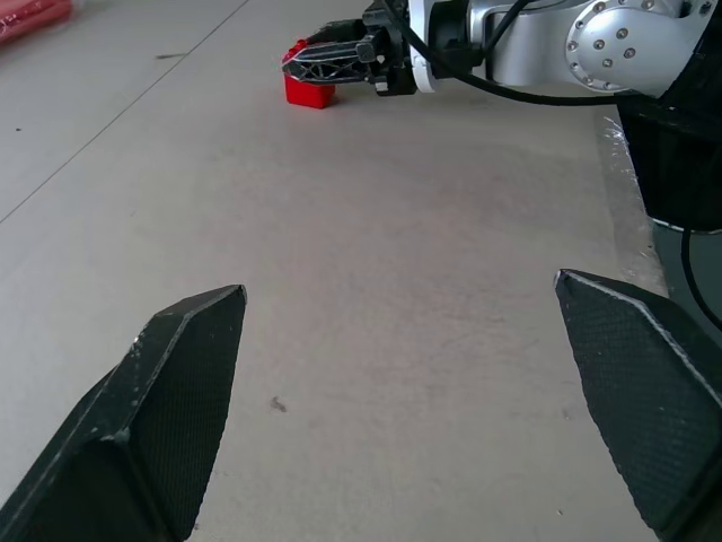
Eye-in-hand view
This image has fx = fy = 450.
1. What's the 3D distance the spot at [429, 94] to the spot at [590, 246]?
approx. 7.6 inches
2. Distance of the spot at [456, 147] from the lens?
approx. 12.7 inches
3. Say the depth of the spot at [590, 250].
approx. 10.0 inches
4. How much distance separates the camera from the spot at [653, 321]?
approx. 2.7 inches
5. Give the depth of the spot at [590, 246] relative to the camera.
approx. 10.0 inches
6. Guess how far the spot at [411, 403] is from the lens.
approx. 7.8 inches
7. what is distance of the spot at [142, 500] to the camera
approx. 2.4 inches
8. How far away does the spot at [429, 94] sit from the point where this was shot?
approx. 14.6 inches
